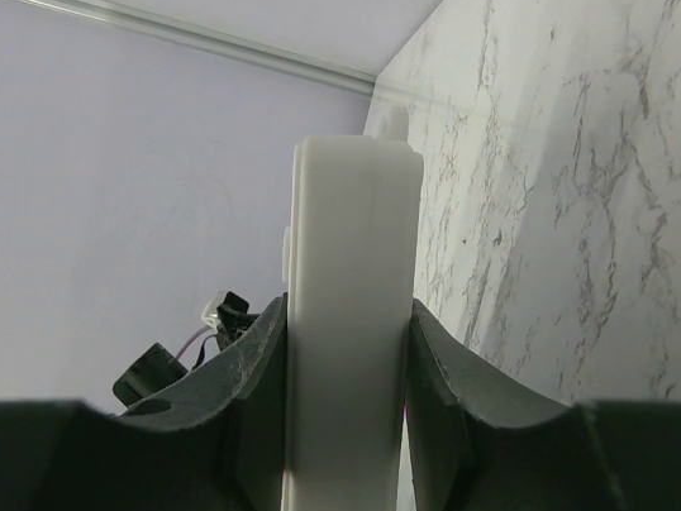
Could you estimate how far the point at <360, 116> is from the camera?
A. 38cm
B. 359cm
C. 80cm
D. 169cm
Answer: C
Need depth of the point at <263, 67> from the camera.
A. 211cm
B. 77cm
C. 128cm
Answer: B
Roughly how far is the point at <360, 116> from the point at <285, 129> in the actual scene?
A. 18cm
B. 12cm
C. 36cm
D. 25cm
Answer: B
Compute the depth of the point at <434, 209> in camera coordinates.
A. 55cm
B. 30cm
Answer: B
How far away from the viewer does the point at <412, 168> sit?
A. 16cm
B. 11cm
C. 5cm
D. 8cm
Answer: B
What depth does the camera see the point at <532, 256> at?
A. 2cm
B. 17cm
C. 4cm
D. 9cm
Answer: B
